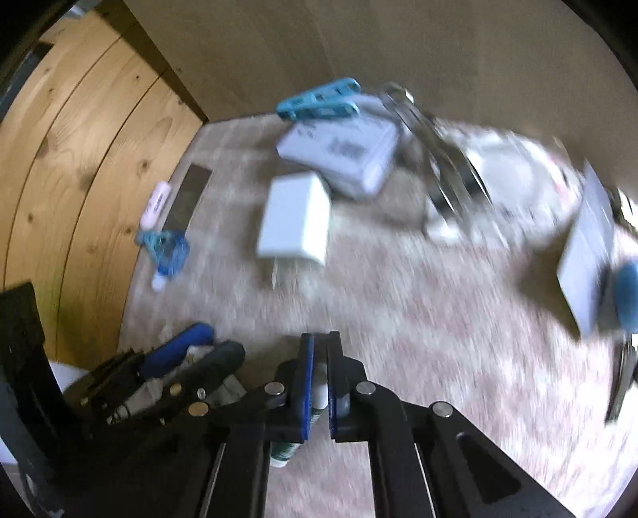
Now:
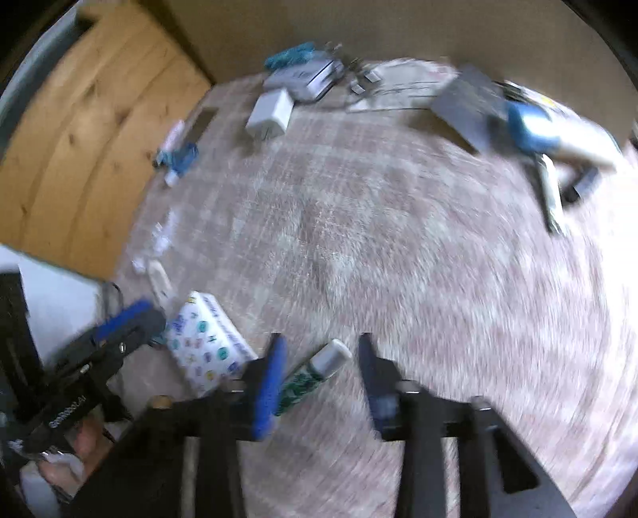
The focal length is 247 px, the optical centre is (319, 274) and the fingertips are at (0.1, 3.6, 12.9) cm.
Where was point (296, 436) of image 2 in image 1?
out of view
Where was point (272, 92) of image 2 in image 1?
[297, 178]
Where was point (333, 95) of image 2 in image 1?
[398, 190]
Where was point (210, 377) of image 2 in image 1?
out of view
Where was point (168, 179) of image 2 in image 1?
[154, 282]
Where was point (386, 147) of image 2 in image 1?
[483, 332]
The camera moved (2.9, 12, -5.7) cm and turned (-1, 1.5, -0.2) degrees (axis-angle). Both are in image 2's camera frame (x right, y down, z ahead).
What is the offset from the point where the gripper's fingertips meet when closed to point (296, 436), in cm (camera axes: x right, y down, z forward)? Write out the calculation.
Same point in image 1: out of view, so can't triangulate
Estimated depth ≈ 14.1 cm
Right of the camera ≈ -1.6 cm
Down from the camera ≈ 10.9 cm
From the fingertips = (right, down, depth) − fingertips = (-1.6, 10.9, 14.1) − (0.1, 3.6, 12.9) = (-1.7, 7.3, 1.2) cm
Between the fingers? no
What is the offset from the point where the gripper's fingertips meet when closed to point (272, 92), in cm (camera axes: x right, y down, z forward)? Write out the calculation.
Same point in image 1: (297, 178)
Lens distortion: too large to triangulate
Estimated depth ≈ 19.0 cm
Right of the camera ≈ -4.5 cm
Down from the camera ≈ -17.9 cm
From the fingertips = (right, down, depth) − fingertips = (-4.5, -17.9, 19.0) − (0.1, 3.6, 12.9) = (-4.6, -21.5, 6.1) cm
Between the fingers? no
